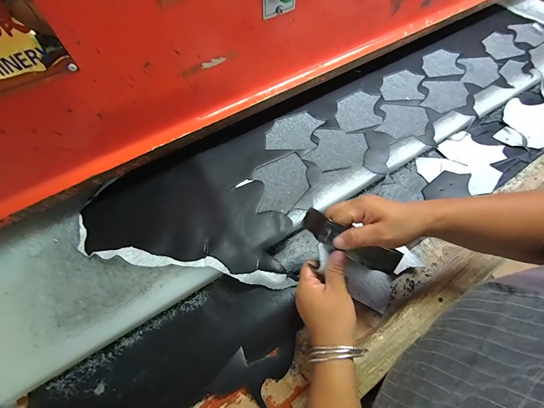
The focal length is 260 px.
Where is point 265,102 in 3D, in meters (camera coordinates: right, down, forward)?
(-0.012, -0.197, 0.507)

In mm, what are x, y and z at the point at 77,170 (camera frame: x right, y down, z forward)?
(-296, -51, 396)

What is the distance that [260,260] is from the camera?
16.59 inches

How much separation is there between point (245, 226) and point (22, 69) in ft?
1.095

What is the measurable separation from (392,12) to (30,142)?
2.277 ft

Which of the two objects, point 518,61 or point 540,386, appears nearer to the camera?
point 540,386

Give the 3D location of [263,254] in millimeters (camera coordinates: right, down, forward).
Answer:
(-14, 83, 428)

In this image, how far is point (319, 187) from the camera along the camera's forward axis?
1.600 feet

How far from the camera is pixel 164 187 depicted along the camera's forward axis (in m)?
0.485

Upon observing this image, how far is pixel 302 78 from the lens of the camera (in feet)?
1.729

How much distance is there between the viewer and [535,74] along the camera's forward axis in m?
0.639

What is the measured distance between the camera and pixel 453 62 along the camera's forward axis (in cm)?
67.5

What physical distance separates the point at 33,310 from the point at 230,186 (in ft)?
1.120

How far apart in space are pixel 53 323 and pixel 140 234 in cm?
16.0

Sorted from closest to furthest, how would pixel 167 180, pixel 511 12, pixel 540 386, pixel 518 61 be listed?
pixel 540 386 → pixel 167 180 → pixel 518 61 → pixel 511 12

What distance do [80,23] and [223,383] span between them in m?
0.469

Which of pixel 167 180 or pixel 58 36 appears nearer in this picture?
pixel 58 36

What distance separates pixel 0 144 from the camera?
32.7 cm

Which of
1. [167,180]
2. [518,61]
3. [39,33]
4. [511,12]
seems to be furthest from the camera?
[511,12]

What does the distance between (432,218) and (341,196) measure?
0.187 meters

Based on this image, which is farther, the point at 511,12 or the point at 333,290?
the point at 511,12

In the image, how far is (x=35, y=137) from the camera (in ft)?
1.116

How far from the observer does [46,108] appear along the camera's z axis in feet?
1.073
